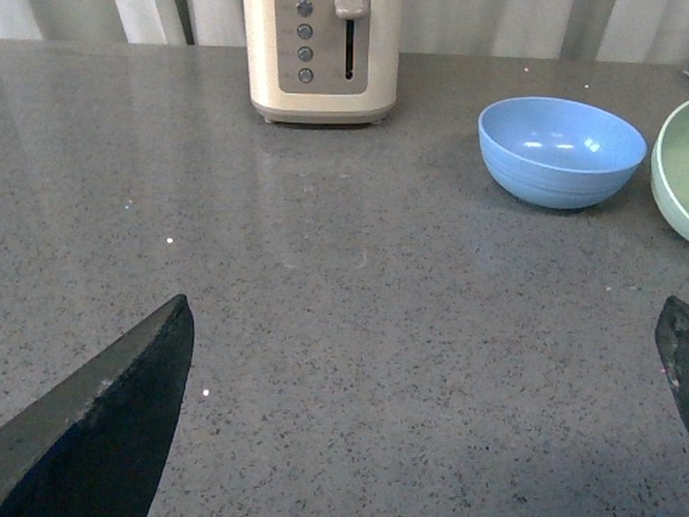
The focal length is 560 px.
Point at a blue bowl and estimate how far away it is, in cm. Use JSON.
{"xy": [561, 155], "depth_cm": 51.4}
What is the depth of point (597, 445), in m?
0.279
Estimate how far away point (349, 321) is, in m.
0.349
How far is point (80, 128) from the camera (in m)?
0.565
